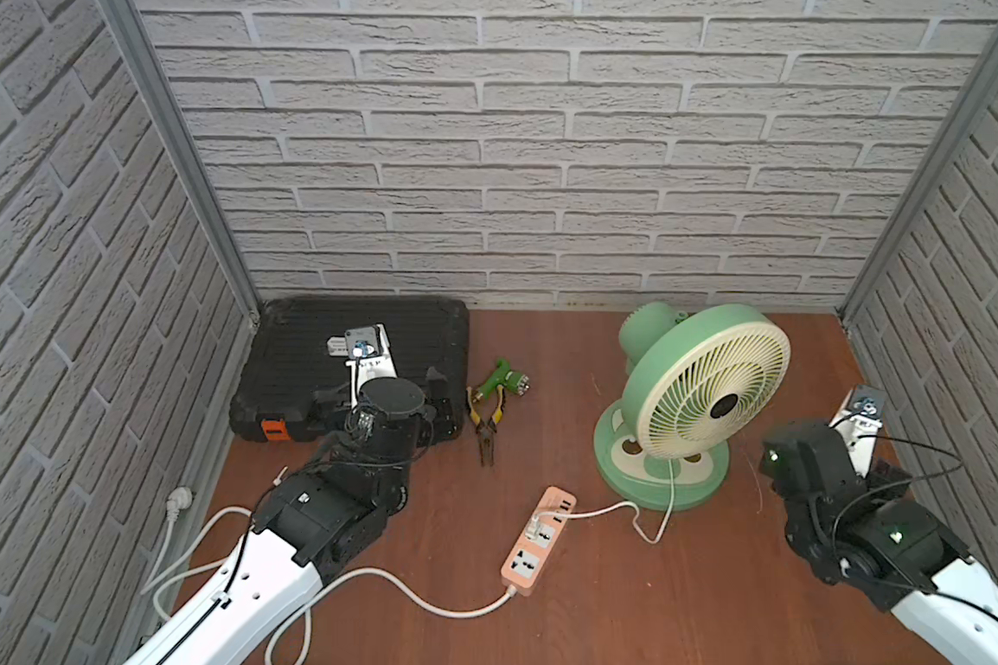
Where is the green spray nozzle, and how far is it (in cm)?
(502, 374), 109.2 cm
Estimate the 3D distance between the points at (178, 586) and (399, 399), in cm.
59.3
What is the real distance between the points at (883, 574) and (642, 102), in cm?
73.0
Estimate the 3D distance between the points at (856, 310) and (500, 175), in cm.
75.0
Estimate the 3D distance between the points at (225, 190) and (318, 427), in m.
0.440
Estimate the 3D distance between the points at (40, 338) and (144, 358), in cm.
21.4
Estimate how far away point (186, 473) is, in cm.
104.8
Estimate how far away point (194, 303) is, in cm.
105.5
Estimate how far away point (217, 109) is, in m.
0.955
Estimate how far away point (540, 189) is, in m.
1.062
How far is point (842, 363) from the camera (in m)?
1.169
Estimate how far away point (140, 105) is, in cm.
90.3
